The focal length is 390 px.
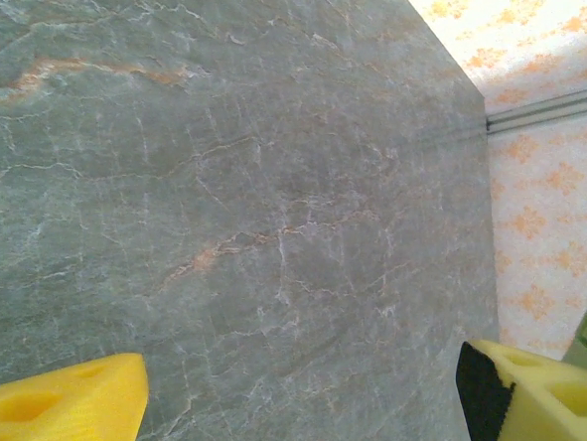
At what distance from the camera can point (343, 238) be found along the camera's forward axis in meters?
0.32

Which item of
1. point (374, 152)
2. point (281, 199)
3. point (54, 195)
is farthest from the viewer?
point (374, 152)

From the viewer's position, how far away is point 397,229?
0.39m

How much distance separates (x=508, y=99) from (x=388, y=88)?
418 mm

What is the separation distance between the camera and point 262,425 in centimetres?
23.5

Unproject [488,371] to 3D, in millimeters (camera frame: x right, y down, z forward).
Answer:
(40, 31, 79)

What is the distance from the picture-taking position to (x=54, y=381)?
7.6 centimetres

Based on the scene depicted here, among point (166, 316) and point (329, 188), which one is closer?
point (166, 316)

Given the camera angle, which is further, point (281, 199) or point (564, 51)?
point (564, 51)

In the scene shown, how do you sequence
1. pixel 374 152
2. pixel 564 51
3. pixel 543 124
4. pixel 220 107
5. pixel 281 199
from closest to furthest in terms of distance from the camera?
pixel 220 107 < pixel 281 199 < pixel 374 152 < pixel 564 51 < pixel 543 124

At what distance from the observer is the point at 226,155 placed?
0.771 ft

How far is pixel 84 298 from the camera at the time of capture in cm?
16.8

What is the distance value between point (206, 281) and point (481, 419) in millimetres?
159

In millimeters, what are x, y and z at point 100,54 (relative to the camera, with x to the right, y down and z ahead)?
(-91, -79, 184)

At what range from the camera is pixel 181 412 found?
196 millimetres

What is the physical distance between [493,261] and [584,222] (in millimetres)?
177

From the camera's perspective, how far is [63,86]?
170 mm

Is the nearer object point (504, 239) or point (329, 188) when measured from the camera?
point (329, 188)

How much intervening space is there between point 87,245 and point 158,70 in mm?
99

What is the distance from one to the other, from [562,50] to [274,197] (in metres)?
0.55

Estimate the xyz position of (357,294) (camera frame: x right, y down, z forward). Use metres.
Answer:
(0.053, 0.061, 0.323)

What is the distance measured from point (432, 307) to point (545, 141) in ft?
1.56

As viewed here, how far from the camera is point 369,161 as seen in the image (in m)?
0.36
